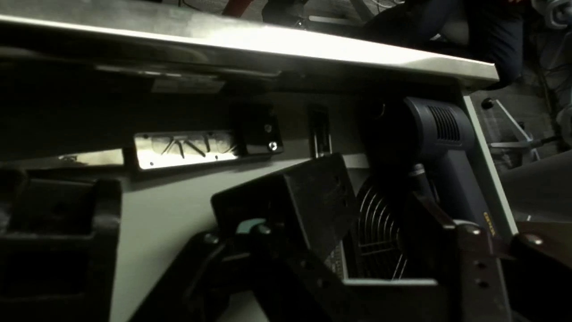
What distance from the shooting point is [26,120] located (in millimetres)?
157

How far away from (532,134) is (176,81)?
10.130ft

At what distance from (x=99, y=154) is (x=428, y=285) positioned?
0.16 meters

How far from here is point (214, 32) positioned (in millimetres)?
156

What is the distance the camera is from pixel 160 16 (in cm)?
14.1

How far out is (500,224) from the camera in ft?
0.88

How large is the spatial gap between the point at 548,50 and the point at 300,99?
3.65 m

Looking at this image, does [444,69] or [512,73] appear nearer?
[444,69]

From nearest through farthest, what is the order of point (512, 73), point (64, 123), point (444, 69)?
1. point (64, 123)
2. point (444, 69)
3. point (512, 73)

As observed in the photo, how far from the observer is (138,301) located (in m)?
0.09

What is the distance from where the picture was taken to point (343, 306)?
0.250 feet

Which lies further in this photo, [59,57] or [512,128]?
[512,128]

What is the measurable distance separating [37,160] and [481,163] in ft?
1.00

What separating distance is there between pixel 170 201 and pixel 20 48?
93 millimetres

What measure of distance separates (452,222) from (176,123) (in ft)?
0.51

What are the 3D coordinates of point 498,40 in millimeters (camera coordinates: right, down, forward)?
(821, -474, 1275)

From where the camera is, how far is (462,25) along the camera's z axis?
1346mm

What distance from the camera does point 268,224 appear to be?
4.86 inches

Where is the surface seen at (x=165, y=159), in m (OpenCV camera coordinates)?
(-0.066, -0.002, 0.178)

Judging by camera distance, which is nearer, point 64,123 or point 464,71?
point 64,123

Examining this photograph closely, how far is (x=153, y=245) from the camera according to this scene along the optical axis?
170mm

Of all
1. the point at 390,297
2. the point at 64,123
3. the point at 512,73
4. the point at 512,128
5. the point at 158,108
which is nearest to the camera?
the point at 390,297

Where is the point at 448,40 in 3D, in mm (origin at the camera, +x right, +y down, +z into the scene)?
(660, -503, 1343)
